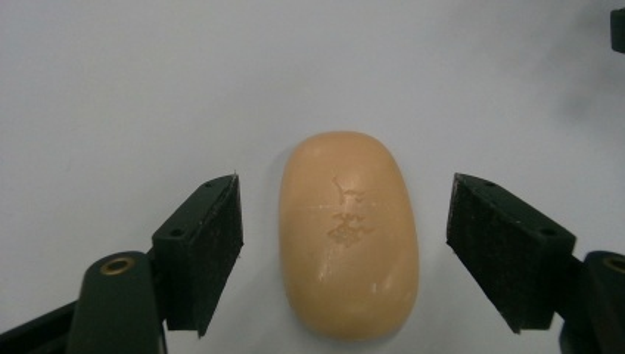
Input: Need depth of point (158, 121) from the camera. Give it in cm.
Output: 18
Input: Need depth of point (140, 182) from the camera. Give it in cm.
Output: 16
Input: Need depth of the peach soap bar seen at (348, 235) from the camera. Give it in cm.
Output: 12
